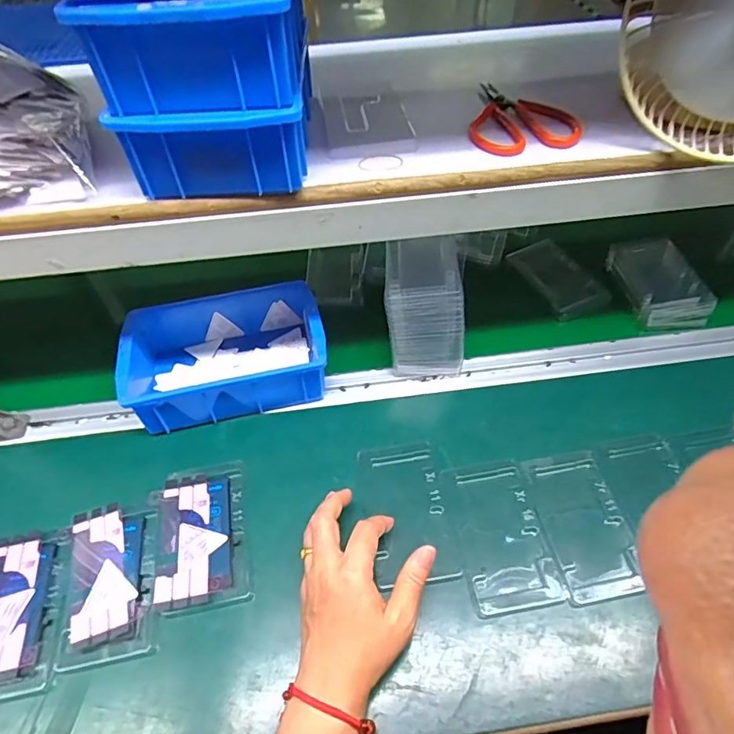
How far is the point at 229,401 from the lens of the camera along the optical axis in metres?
0.50

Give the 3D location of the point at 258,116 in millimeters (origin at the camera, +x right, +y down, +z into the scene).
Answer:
(-72, -166, 329)

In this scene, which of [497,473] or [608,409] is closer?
[497,473]

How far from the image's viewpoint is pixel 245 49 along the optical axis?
0.978 feet

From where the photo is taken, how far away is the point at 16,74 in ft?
1.26

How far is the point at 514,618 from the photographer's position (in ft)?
1.30

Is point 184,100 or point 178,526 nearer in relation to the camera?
point 184,100

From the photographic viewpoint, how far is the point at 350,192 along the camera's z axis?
0.39 meters

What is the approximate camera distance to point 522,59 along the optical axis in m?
0.58

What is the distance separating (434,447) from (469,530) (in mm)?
86

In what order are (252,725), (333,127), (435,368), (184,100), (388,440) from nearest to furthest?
1. (184,100)
2. (252,725)
3. (333,127)
4. (388,440)
5. (435,368)

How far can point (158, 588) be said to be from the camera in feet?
1.35

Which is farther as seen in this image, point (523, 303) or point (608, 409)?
point (523, 303)

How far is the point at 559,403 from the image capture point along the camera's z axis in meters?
0.52

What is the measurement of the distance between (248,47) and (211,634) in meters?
0.42

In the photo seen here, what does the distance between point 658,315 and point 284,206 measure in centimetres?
45.4

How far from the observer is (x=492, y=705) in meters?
0.37

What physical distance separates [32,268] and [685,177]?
54.6 cm

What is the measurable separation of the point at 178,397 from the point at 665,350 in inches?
21.06

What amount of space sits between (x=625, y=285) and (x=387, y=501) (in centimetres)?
48.6

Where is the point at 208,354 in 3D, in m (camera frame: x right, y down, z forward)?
(-0.183, -0.014, 0.572)

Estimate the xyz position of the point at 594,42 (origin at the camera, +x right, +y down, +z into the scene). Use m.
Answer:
(0.259, -0.370, 0.568)

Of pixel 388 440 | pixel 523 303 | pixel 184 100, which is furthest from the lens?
pixel 523 303
